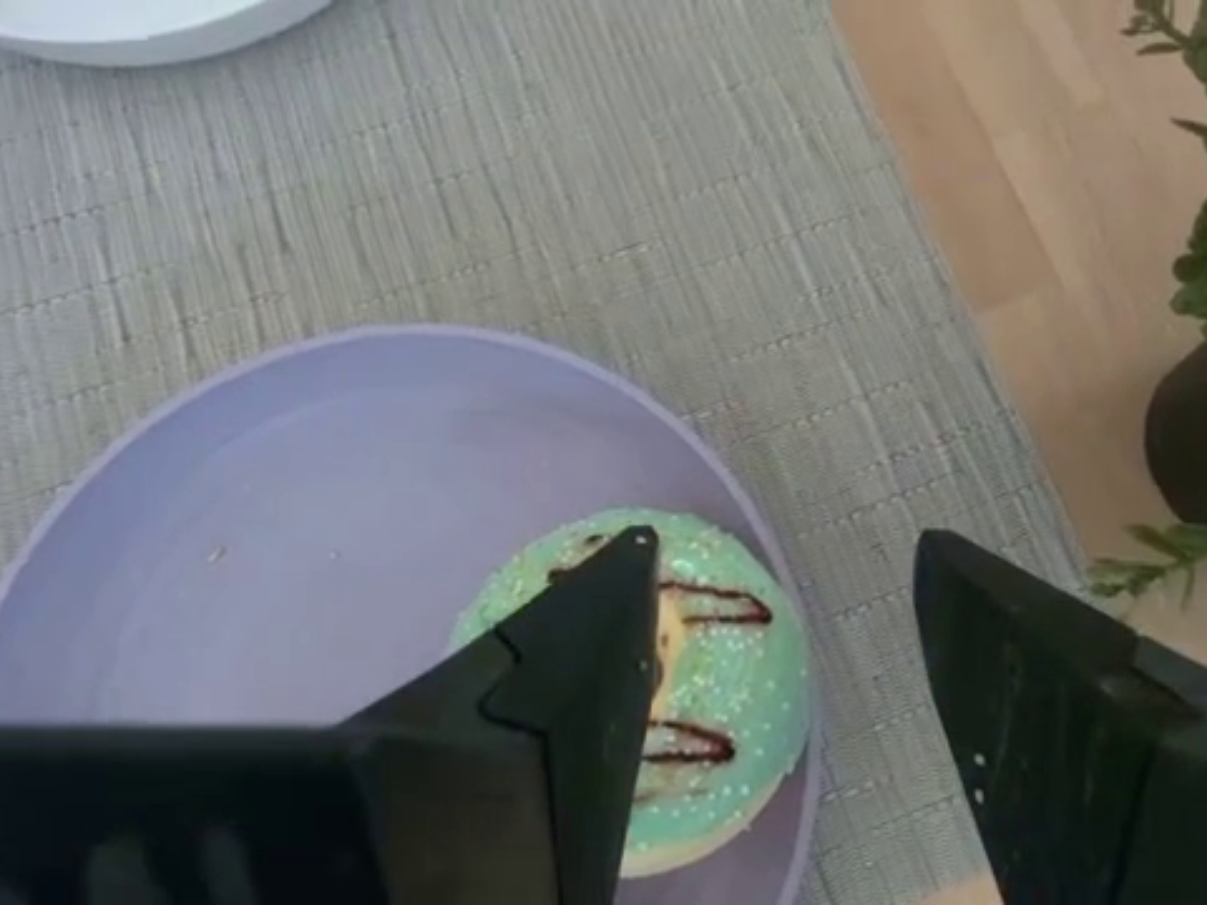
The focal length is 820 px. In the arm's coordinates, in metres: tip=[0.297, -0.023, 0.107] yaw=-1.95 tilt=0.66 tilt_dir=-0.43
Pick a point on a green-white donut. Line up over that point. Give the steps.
Green-white donut: at (727, 730)
Going straight down, the gripper lands at: (744, 640)
Offset right in the image ~ -0.003 m
Offset up in the image ~ -0.019 m
Image right, in the arm's axes = (cos(yaw), sin(yaw)) = (cos(-1.95), sin(-1.95)) = (-0.370, -0.929)
Image up, in the arm's axes = (-sin(yaw), cos(yaw)) = (0.929, -0.370)
Move = offset right * image right + offset up * image up = -0.003 * (-0.370, -0.929) + (-0.019) * (0.929, -0.370) = (-0.017, 0.010) m
Goal = tip + move = (0.297, -0.023) + (-0.017, 0.010) = (0.280, -0.013) m
Length of the move = sqrt((-0.017)**2 + 0.010**2) = 0.01972 m
Lined up to begin with (within 0.02 m)? 0.01972 < 0.02, so yes
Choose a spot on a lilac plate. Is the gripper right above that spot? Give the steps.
Lilac plate: at (282, 554)
Going straight down, the gripper lands at: (744, 640)
Offset right in the image ~ -0.120 m
Offset up in the image ~ 0.024 m
Image right, in the arm's axes = (cos(yaw), sin(yaw)) = (cos(-1.95), sin(-1.95)) = (-0.370, -0.929)
Image up, in the arm's axes = (-sin(yaw), cos(yaw)) = (0.929, -0.370)
Move = offset right * image right + offset up * image up = -0.120 * (-0.370, -0.929) + 0.024 * (0.929, -0.370) = (0.067, 0.103) m
Goal = tip + move = (0.297, -0.023) + (0.067, 0.103) = (0.364, 0.080) m
Length of the move = sqrt(0.067**2 + 0.103**2) = 0.123 m
Lined up (within 0.02 m)? 0.123 >= 0.02, so no
